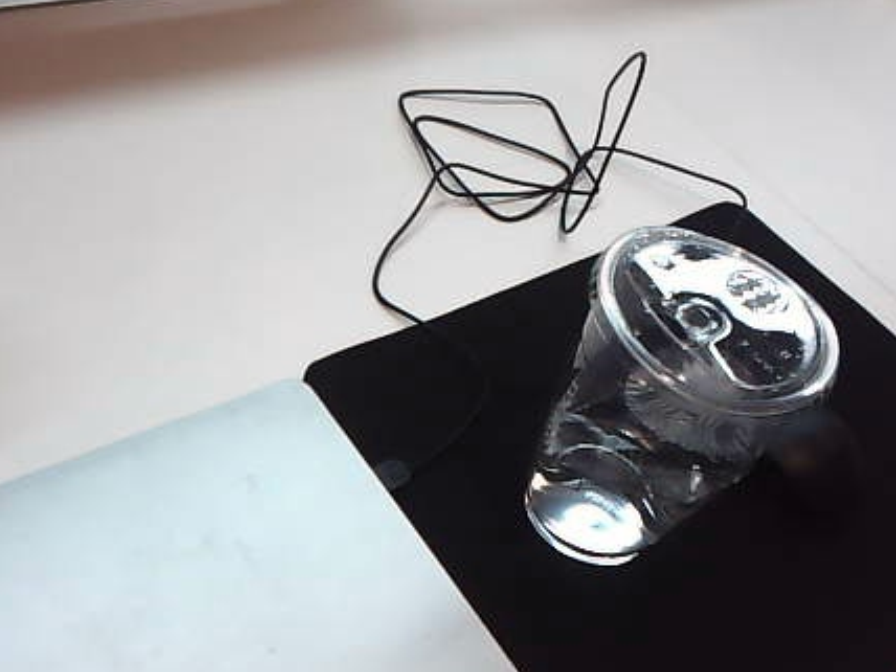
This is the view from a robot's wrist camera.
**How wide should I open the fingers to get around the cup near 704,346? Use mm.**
82 mm

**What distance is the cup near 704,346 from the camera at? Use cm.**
34 cm

